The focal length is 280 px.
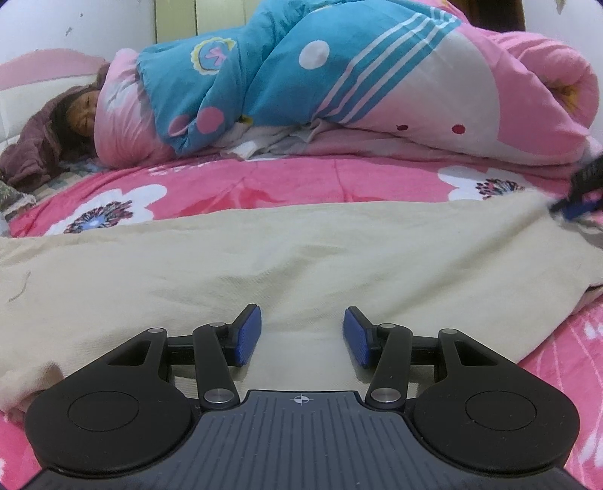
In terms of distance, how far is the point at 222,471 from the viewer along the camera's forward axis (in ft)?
0.129

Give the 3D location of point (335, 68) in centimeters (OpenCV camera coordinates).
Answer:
(5.1, -27.9, 37.3)

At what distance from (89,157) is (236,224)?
2.399ft

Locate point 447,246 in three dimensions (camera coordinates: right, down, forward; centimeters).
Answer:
(11.3, -0.1, 20.1)

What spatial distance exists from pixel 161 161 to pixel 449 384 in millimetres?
664

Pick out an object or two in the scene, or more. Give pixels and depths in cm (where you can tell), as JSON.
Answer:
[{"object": "pink floral bedspread", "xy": [234, 188], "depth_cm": 38.4}, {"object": "white wall", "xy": [75, 26]}, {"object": "beige garment", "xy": [301, 256], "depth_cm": 20.5}, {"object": "person", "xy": [71, 112]}]

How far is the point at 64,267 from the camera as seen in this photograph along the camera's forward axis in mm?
206

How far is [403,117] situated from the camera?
388 millimetres

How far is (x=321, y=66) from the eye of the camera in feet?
1.258

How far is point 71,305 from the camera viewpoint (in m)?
0.160

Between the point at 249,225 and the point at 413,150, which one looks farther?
the point at 413,150

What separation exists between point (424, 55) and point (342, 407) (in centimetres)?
43.0

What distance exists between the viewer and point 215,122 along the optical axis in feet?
1.647

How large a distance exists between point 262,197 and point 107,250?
0.197 meters

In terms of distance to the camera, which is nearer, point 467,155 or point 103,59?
point 467,155

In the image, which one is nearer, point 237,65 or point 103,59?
point 237,65

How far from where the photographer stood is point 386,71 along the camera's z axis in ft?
1.127

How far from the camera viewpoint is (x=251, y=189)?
1.233 feet
